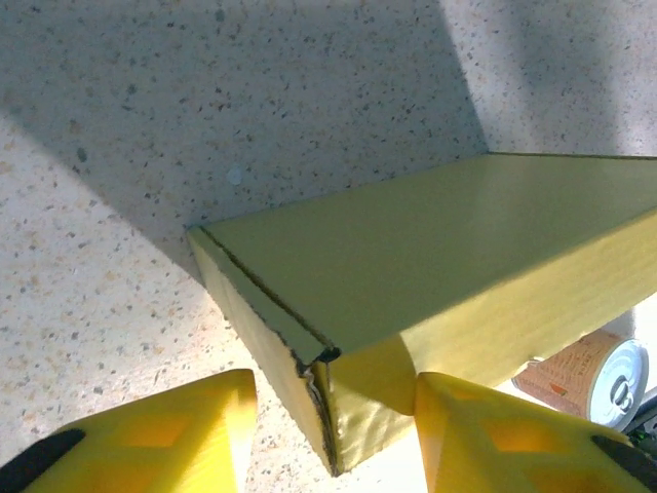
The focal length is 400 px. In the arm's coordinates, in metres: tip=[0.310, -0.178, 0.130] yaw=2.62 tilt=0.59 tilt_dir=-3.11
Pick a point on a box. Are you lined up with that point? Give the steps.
Box: at (466, 269)
Where the gripper would land: (333, 392)
Offset right in the image ≈ 0.040 m
Offset up in the image ≈ 0.025 m
Image right, in the arm's axes = (cos(yaw), sin(yaw)) = (cos(2.62), sin(2.62)) = (-0.867, 0.498)
Image up, in the arm's axes = (-sin(yaw), cos(yaw)) = (-0.498, -0.867)
Move = offset right · image right + offset up · image up = 0.040 · (-0.867, 0.498) + 0.025 · (-0.498, -0.867) = (-0.047, -0.002) m
Goal = tip + move = (0.310, -0.178) + (-0.047, -0.002) = (0.263, -0.180) m
Length of the move = √((-0.047)² + (-0.002)²) = 0.047 m
Lined up (within 0.02 m)? 0.047 ≥ 0.02, so no
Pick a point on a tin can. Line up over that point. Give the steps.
Tin can: at (593, 380)
Where the gripper would land: (333, 392)
Offset right in the image ≈ 0.235 m
Offset up in the image ≈ -0.088 m, ignoring height (the point only appears above the landing spot because of the viewpoint)
Image right, in the arm's axes = (cos(yaw), sin(yaw)) = (cos(2.62), sin(2.62)) = (-0.867, 0.498)
Image up, in the arm's axes = (-sin(yaw), cos(yaw)) = (-0.498, -0.867)
Move = offset right · image right + offset up · image up = 0.235 · (-0.867, 0.498) + (-0.088) · (-0.498, -0.867) = (-0.160, 0.193) m
Goal = tip + move = (0.310, -0.178) + (-0.160, 0.193) = (0.150, 0.015) m
Length of the move = √((-0.160)² + 0.193²) = 0.251 m
Lined up before the move (within 0.02 m)? 0.251 ≥ 0.02, so no
